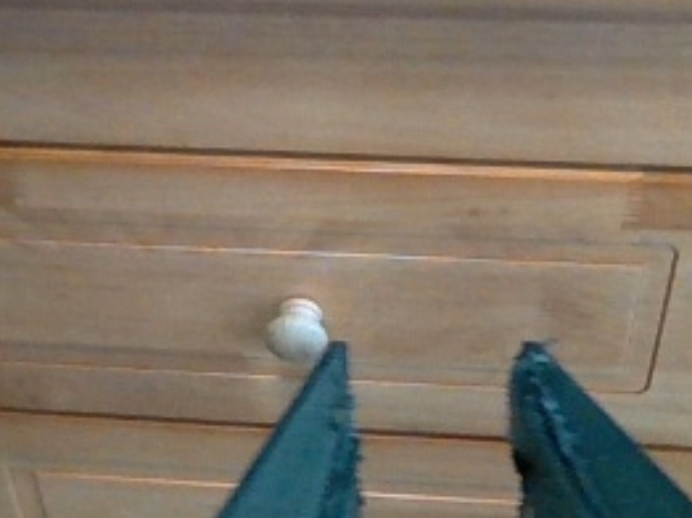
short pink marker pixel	can't see any short pink marker
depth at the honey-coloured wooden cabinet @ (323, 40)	35.8 centimeters
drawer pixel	(318, 292)
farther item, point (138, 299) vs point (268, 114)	point (138, 299)
